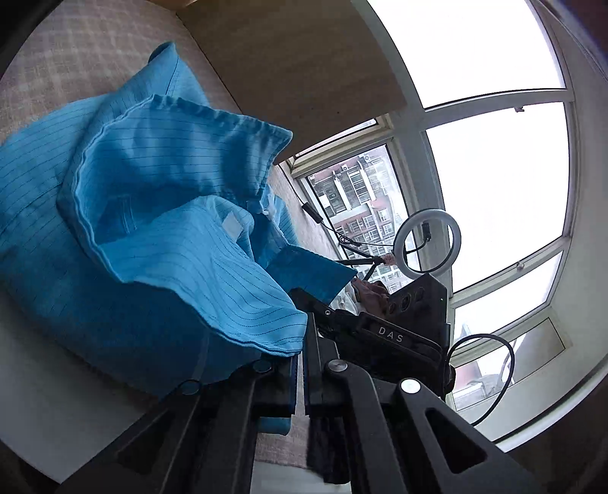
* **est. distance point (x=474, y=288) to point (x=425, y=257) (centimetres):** 47.6
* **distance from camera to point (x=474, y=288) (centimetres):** 88.3
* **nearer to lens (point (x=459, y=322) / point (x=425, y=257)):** point (x=425, y=257)
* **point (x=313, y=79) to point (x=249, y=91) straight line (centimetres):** 14.3
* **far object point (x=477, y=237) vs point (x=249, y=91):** point (x=477, y=237)
